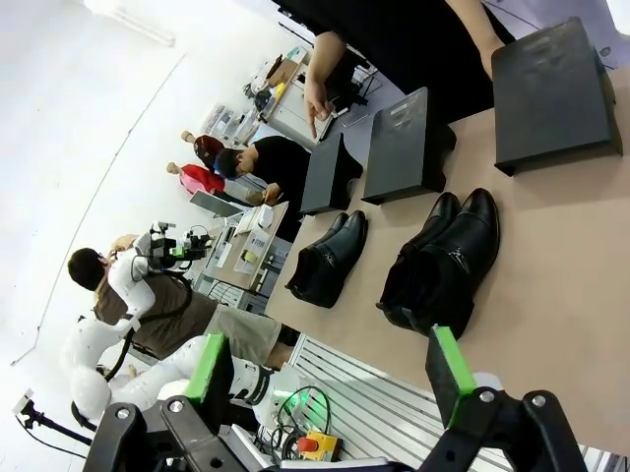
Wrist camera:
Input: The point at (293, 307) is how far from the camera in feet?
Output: 4
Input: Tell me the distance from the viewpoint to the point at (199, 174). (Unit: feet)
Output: 15
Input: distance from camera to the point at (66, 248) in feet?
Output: 14
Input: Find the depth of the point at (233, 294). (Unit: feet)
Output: 7
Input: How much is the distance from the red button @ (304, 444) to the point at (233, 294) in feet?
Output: 5
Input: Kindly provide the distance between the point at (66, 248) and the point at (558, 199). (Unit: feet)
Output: 18
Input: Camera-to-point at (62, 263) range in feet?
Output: 14
